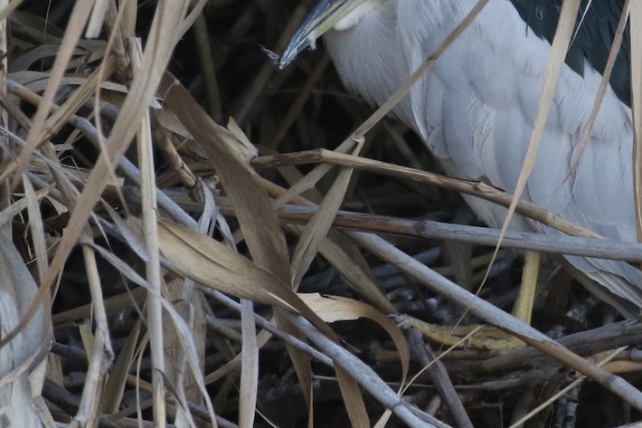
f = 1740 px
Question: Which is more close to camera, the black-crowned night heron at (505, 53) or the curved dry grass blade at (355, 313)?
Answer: The curved dry grass blade.

